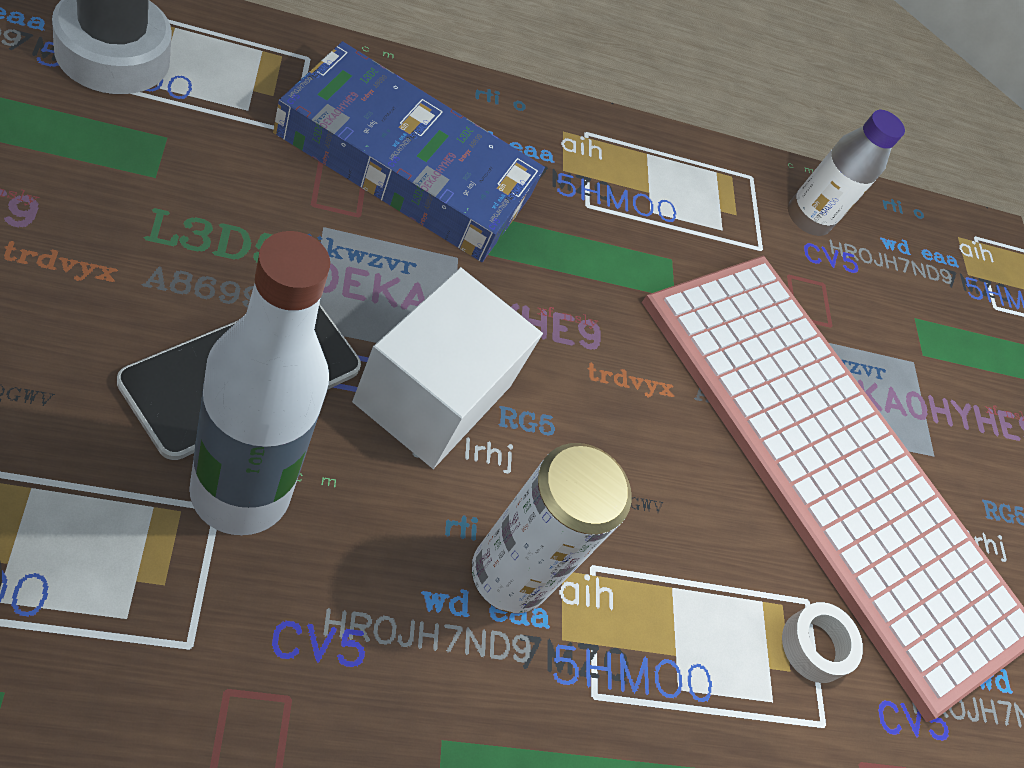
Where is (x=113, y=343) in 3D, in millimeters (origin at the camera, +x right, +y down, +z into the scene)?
(-250, -25, 648)

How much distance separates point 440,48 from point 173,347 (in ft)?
5.62

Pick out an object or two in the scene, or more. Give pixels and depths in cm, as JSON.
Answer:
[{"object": "can", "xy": [551, 527], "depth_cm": 54.0}, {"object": "keyboard", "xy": [845, 482], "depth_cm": 75.6}]

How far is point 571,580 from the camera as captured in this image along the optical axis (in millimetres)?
664

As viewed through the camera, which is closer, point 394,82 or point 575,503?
point 575,503

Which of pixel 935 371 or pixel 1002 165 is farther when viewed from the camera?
pixel 1002 165

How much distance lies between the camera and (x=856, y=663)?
2.220ft

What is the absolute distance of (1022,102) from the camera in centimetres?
282.8

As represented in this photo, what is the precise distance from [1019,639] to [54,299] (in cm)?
69.7

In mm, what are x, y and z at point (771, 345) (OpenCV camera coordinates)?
(202, -30, 804)

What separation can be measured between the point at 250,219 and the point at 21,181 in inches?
5.87

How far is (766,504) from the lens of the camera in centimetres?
74.5

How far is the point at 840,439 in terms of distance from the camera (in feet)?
2.55

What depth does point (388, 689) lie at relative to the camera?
0.59 meters

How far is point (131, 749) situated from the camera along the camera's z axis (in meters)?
0.53

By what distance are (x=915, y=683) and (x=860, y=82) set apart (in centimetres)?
228.0

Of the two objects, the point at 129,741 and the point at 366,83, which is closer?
the point at 129,741

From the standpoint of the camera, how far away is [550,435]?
716mm
